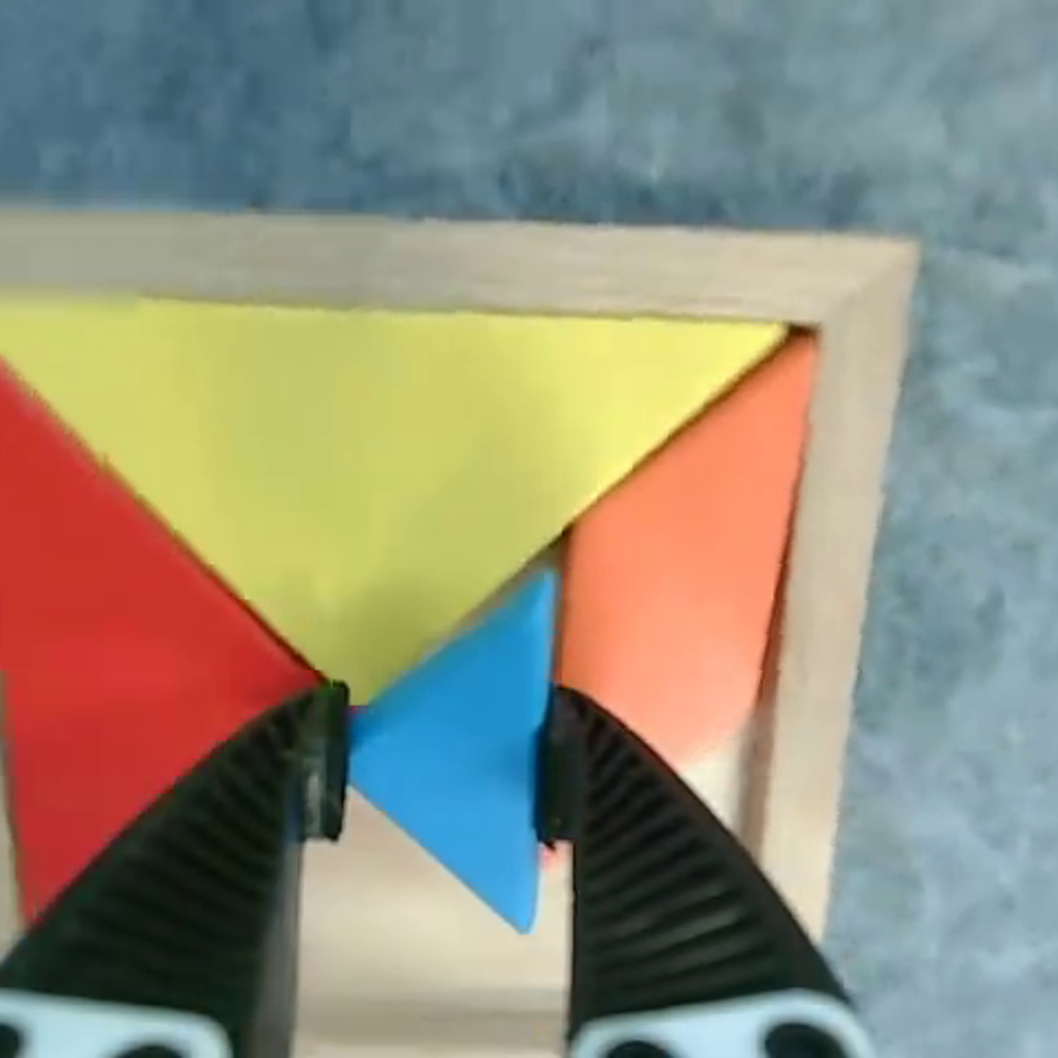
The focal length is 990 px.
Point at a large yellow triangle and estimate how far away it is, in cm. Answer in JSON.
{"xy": [371, 463], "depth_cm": 11.9}
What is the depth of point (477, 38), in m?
0.115
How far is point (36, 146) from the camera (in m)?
0.120
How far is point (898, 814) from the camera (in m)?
0.137
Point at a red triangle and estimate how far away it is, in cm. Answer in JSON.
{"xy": [115, 640], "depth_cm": 12.6}
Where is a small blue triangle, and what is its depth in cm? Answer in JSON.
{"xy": [457, 818], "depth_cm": 11.6}
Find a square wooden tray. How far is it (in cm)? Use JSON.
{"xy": [393, 263], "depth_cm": 11.3}
